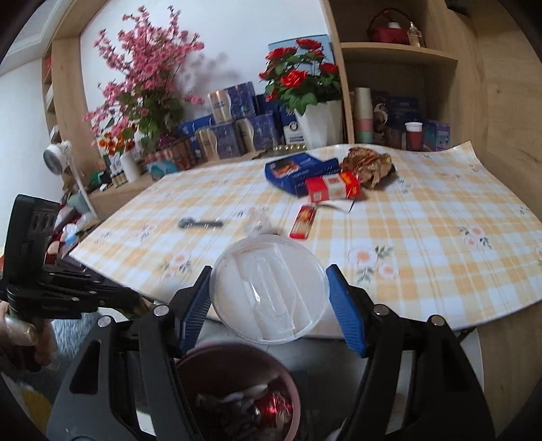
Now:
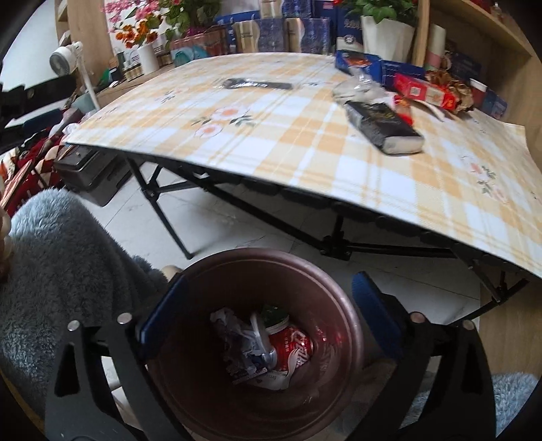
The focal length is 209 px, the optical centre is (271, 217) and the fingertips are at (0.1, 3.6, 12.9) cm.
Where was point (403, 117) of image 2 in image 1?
[296, 237]
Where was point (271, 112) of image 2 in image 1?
[202, 258]
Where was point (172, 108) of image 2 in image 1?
[147, 249]
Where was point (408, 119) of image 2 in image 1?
[300, 236]
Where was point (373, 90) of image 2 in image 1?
[265, 225]
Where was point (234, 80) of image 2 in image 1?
[185, 221]
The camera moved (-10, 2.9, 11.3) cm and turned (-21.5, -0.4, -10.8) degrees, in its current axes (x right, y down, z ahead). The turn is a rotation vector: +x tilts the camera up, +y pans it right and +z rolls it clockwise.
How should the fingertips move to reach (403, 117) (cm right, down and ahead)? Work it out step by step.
Same point in image 1: (296, 237)
Lens distortion: too large to triangulate
Depth ≈ 17.0 cm
Right of the camera ≈ 14.0 cm
Down from the camera ≈ -10.6 cm
Offset = (right, down, depth) - fingertips = (14.0, -10.6, 17.0) - (0.1, 3.6, 12.9) = (13.9, -14.2, 4.1) cm
Would the fingertips close on that exact spot? no
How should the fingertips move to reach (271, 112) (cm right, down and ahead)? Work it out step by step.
Same point in image 1: (202, 258)
Lens distortion: too large to triangulate
Depth ≈ 18.6 cm
Right of the camera ≈ 0.0 cm
Down from the camera ≈ -10.3 cm
Offset = (right, down, depth) - fingertips = (0.0, -10.3, 18.6) - (0.1, 3.6, 12.9) = (-0.1, -13.9, 5.7) cm
Would the fingertips close on that exact spot? no
